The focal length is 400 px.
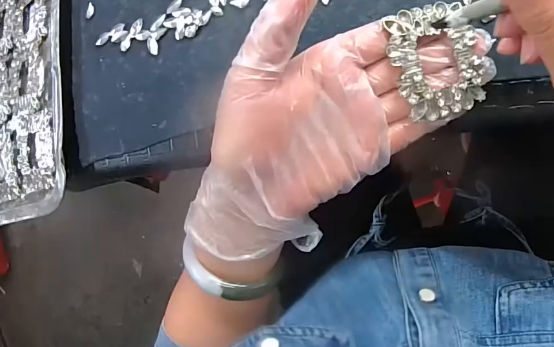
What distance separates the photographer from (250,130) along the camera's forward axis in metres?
0.18

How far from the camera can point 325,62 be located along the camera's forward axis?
0.20 m

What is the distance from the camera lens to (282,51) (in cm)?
17.4

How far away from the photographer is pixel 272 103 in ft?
0.60

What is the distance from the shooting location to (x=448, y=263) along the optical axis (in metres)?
0.25

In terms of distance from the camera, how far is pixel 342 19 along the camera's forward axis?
0.22 m

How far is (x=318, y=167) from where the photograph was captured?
20.5cm

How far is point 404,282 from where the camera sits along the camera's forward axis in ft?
0.80

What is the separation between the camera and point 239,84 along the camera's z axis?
17.8 cm
